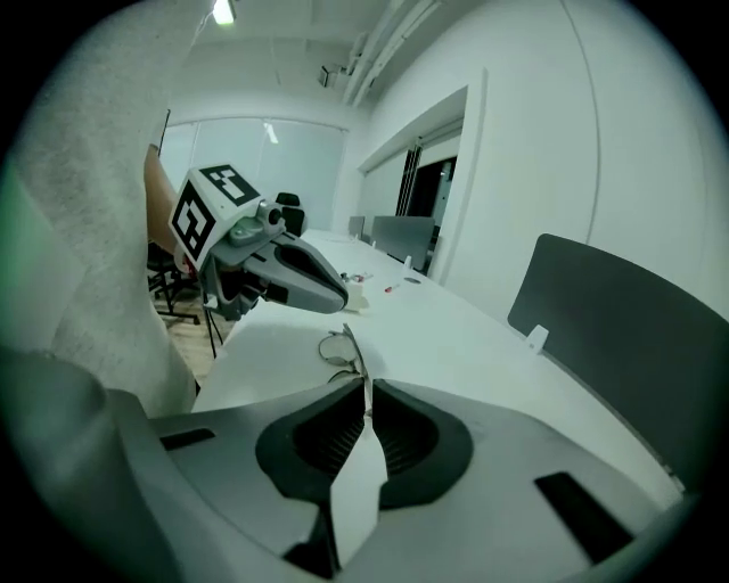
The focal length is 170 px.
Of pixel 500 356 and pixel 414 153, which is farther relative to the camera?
pixel 414 153

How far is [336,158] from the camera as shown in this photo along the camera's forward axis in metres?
2.19

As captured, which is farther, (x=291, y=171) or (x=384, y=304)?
(x=291, y=171)

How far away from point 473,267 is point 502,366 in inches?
18.18

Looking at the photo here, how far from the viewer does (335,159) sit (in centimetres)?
219.1

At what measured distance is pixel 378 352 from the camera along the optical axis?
0.24 metres

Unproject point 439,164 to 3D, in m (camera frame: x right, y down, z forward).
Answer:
(0.520, -0.948, 1.039)

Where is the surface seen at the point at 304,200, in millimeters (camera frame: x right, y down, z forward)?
(-954, -1394, 2328)

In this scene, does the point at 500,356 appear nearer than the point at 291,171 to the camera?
Yes

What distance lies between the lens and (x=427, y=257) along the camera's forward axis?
780 millimetres

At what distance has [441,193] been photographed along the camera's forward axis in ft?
3.54

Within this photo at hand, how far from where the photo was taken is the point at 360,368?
0.683 feet

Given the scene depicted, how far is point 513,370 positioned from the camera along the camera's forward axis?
0.765 ft

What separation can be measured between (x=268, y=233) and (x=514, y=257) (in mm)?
642

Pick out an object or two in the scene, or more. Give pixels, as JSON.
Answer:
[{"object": "ceiling light", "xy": [222, 10]}, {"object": "glass partition", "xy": [263, 149]}]

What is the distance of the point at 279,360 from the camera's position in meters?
0.20

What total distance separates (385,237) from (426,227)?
1.512ft

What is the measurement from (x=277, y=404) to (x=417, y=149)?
1.77m
